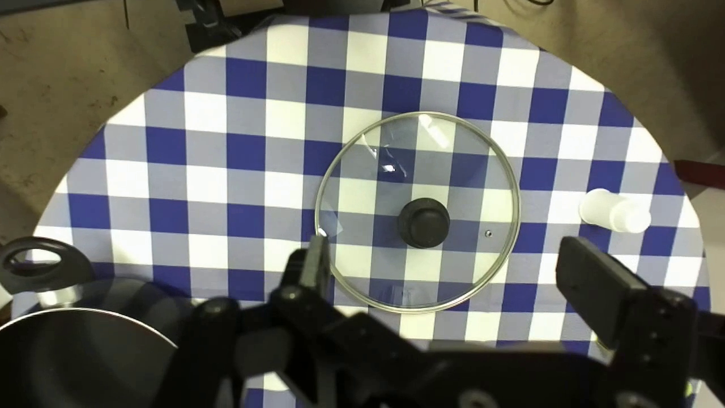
Query: What would you say the width of the dark knob @ <423, 219> is? No need to be exact. Tell me briefly.
Result: The true width of the dark knob @ <423, 219> is 6 cm.
Query: From where this photo was taken, how far away is the dark knob @ <423, 219>? No need to be exact. Tell me briefly.
Result: The dark knob @ <423, 219> lies at roughly 45 cm from the camera.
